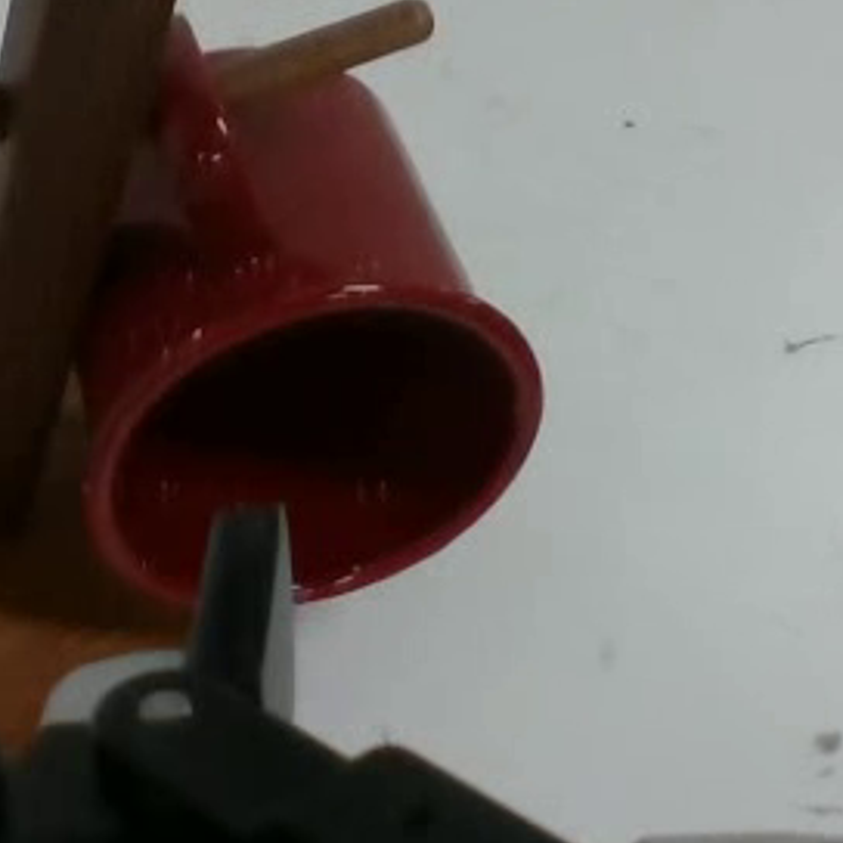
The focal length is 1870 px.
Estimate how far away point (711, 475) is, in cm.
54.1
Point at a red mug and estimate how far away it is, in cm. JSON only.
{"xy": [348, 398], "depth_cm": 44.6}
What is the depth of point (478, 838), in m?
0.11
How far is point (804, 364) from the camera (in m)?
0.58
